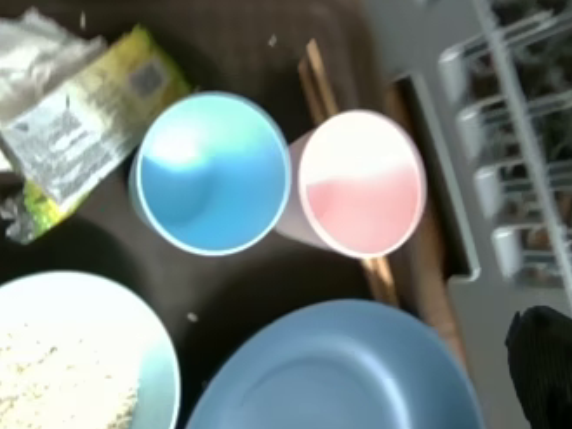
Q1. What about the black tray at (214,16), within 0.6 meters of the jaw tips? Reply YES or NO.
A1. YES

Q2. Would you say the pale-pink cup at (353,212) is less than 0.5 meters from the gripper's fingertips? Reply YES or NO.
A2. YES

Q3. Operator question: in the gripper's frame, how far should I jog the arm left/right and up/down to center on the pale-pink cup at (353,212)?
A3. right by 0.062 meters and down by 0.113 meters

